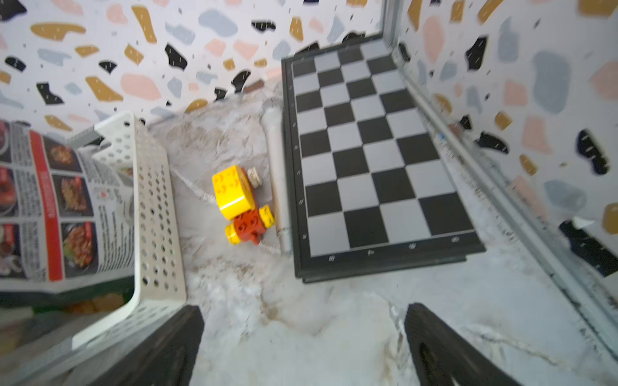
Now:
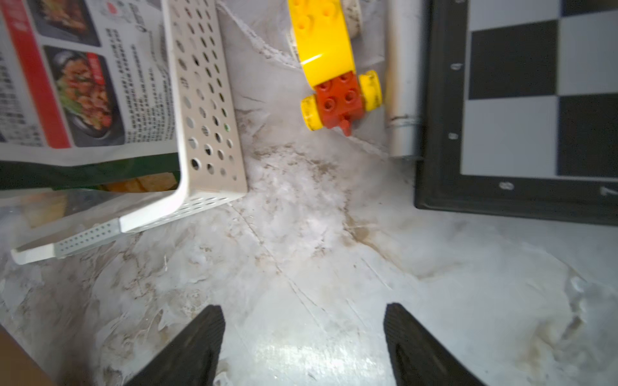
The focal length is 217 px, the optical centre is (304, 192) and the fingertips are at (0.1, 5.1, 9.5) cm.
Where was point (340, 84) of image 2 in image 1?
[248, 214]
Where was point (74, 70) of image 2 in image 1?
[75, 233]
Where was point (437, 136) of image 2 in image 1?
[296, 237]
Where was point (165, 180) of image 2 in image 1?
[115, 301]
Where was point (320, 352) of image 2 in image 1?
out of view
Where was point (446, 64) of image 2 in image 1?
[296, 201]
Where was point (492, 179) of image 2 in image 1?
[325, 256]
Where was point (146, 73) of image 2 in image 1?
[118, 226]
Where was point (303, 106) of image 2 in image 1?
[226, 230]
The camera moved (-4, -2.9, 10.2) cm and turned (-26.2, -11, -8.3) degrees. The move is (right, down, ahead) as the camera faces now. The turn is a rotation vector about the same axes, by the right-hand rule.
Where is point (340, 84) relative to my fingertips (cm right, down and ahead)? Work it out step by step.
In image 1: (248, 214)
Lens distortion: small
With the camera's turn undone = (248, 214) rotated by (26.2, 11, 8.3) degrees = (294, 106)
Parallax in x = 294 - 340 = -46 px
Pixels from centre = 294 - 304 = -10 px
Depth = (focal length * move right - pixels from centre * move ahead) / parallax = (217 * (-4) - (-10) * 10.2) / (-46) = (-868 - (-102)) / (-46) = -766 / (-46) = 16.7 cm
Right of the camera: about 2.8 cm
Down from the camera: about -7.7 cm
From the fingertips = (right, down, depth) - fingertips = (2.8, -7.7, 16.7) - (0.1, 5.1, 9.5) = (2.7, -12.8, 7.2) cm
Would the fingertips close on that exact spot? no
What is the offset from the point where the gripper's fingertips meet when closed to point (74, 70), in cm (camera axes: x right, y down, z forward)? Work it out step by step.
In image 1: (75, 233)
Lens distortion: small
With the camera's turn undone = (75, 233) rotated by (26.2, 11, 8.3) degrees = (144, 106)
Parallax in x = 144 - 74 = 70 px
Pixels from centre = 144 - 304 = -160 px
Depth = (focal length * move right - pixels from centre * move ahead) / parallax = (217 * (-4) - (-160) * 10.2) / 70 = (-868 - (-1632)) / 70 = 764 / 70 = 10.9 cm
Right of the camera: about -11.6 cm
Down from the camera: about -5.7 cm
From the fingertips = (right, down, depth) - fingertips = (-11.6, -5.7, 10.9) - (0.1, 5.1, 9.5) = (-11.7, -10.8, 1.4) cm
Would the fingertips close on that exact spot? no
